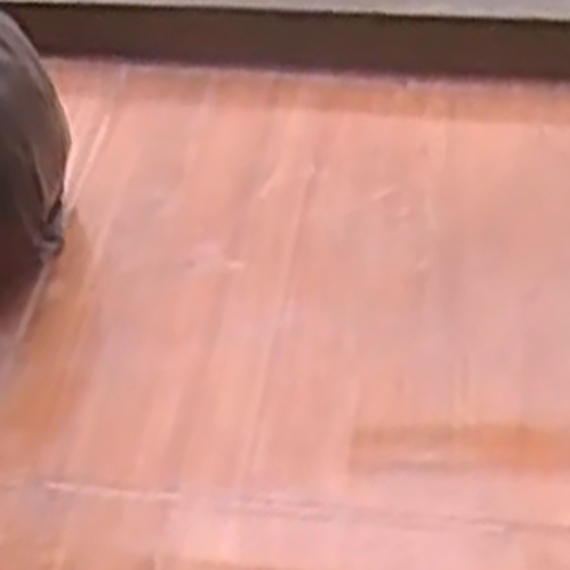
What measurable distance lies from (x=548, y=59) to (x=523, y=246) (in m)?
0.19

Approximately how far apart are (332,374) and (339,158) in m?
0.20

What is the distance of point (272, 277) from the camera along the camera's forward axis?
0.87 metres

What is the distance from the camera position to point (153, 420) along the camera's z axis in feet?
2.56

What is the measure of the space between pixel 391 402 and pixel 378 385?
14 millimetres

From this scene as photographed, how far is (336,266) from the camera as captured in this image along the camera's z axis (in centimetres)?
86.9

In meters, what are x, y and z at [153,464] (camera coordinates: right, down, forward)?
(-0.069, 0.094, 0.759)

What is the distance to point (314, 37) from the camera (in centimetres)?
103.9

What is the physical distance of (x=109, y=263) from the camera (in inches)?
34.21

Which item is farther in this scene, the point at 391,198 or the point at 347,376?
the point at 391,198

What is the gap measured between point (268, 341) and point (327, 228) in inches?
4.28

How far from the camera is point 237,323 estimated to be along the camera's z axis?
2.747 ft

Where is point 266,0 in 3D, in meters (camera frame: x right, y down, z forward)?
(-0.013, -0.201, 1.040)

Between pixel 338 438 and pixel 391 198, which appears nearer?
pixel 338 438

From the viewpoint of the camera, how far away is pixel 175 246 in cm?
88.5

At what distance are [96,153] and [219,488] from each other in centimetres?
30.0

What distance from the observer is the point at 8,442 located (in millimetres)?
768

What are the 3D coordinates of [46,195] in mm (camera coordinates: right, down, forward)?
(-138, -52, 843)

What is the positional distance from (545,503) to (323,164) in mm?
301

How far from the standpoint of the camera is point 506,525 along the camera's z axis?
720 millimetres
